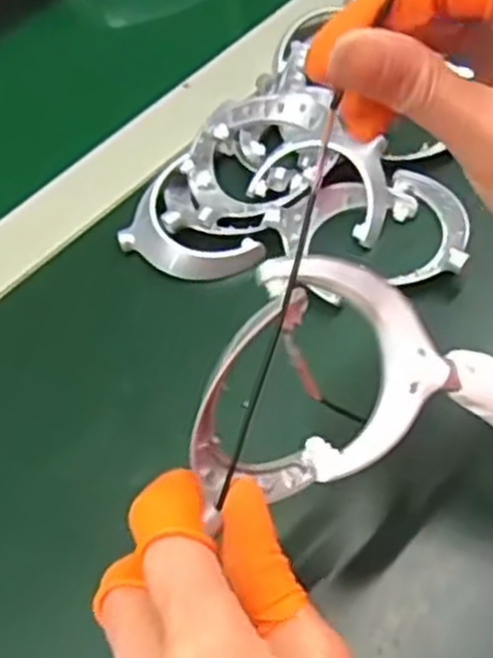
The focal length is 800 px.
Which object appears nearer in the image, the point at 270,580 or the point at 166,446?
the point at 270,580

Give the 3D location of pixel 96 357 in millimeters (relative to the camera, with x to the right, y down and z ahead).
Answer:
(-72, 15, 403)

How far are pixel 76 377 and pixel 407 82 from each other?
9.57 inches

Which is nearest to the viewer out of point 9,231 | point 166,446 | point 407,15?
point 407,15

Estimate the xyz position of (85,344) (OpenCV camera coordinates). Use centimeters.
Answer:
(-7.8, 0.9, 40.8)

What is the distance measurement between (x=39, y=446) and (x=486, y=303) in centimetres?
22.5

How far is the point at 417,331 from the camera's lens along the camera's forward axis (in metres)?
0.266

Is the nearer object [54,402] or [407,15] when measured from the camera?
[407,15]

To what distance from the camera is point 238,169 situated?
0.439m

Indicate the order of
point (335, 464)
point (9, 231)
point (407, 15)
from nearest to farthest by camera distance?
point (407, 15)
point (335, 464)
point (9, 231)

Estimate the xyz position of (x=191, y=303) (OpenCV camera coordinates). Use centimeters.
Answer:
(-2.6, -1.2, 40.2)

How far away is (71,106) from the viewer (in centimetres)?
61.2

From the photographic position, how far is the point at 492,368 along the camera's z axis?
25.9 cm

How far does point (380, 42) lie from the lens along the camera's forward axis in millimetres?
205

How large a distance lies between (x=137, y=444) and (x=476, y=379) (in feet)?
0.566

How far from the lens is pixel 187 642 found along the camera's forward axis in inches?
7.53

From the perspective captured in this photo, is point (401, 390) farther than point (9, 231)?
No

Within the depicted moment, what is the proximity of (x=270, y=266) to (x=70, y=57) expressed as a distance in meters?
0.411

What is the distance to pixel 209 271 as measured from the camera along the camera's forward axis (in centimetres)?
40.8

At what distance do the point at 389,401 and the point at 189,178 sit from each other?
219mm

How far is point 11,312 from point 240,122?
0.513 feet

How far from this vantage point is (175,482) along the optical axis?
221 millimetres

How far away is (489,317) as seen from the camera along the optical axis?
0.386 metres
